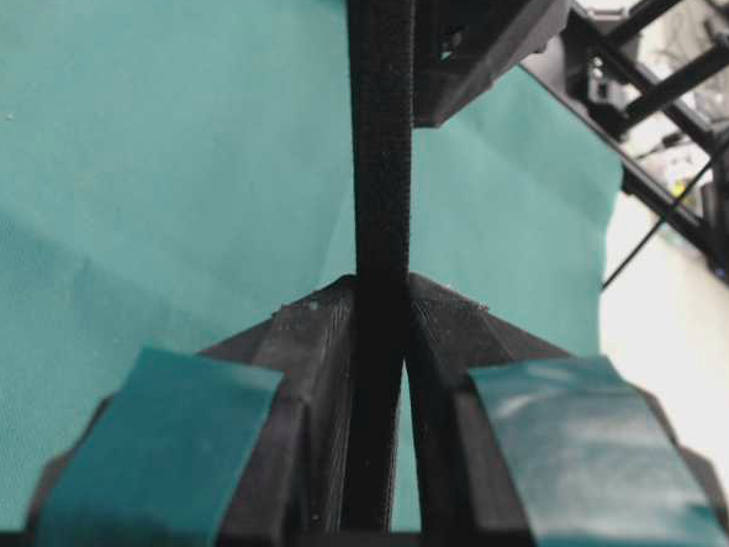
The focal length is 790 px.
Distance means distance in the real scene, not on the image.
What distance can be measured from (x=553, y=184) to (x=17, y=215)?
43.4 centimetres

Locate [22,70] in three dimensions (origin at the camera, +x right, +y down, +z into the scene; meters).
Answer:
(-0.163, -0.097, 0.371)

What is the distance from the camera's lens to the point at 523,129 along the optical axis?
65.3 cm

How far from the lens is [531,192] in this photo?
24.20 inches

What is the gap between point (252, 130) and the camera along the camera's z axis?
45.2cm

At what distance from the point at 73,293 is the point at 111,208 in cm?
5.1

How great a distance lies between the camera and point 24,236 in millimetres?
332

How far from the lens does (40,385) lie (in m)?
0.309

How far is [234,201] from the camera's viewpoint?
1.371 ft

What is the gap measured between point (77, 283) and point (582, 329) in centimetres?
36.8

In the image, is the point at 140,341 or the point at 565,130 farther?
the point at 565,130

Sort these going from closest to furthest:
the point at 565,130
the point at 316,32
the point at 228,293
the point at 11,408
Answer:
the point at 11,408, the point at 228,293, the point at 316,32, the point at 565,130

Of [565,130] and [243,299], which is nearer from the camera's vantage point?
[243,299]

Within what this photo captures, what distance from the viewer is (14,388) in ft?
0.991

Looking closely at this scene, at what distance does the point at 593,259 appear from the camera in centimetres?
62.9

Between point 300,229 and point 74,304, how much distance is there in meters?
0.142

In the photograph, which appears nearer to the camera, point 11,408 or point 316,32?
point 11,408

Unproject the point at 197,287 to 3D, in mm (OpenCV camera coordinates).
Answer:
(-80, 7, 377)

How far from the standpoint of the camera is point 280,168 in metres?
0.452

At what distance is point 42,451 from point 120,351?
55 millimetres

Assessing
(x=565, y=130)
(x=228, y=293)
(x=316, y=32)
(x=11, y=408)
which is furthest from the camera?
(x=565, y=130)

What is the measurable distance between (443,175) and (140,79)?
223 mm

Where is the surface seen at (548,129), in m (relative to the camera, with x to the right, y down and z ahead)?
(0.159, -0.125, 0.681)
